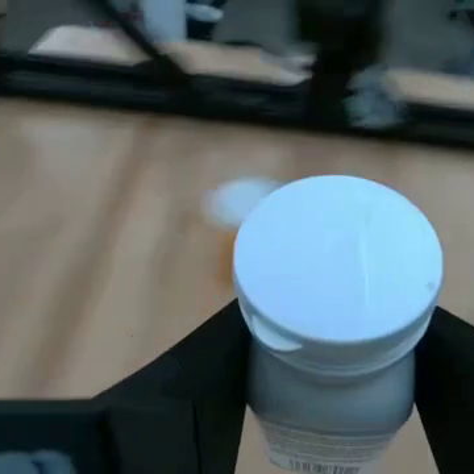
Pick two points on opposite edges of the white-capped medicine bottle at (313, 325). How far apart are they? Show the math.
Physical size: about 3.1 cm
Endpoints: (248, 325), (427, 325)
Size in the image = 427 - 248 = 179 px
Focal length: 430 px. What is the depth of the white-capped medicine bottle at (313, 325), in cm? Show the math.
Distance from the camera = focal length * physical size / size in the image = 430 * 3.1 / 179 = 7.4 cm
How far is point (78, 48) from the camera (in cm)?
50.0
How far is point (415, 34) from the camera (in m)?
2.861
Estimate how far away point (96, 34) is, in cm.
53.4
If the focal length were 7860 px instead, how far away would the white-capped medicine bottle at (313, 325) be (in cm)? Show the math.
Distance from the camera = focal length * physical size / size in the image = 7860 * 3.1 / 179 = 136.1 cm
